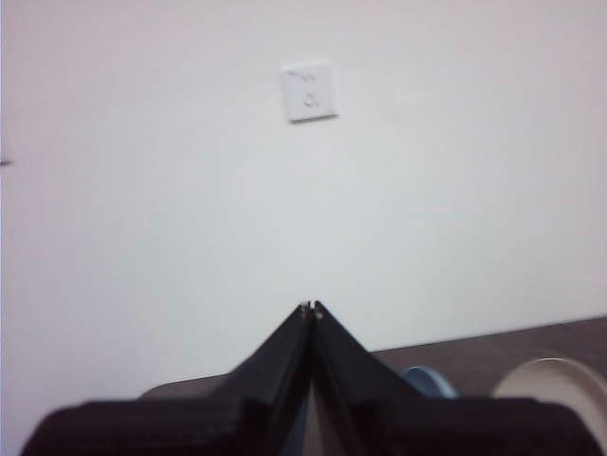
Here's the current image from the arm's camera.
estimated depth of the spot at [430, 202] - 84 cm
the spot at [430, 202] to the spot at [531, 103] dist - 27 cm
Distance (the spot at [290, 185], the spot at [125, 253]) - 34 cm
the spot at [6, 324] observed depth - 83 cm
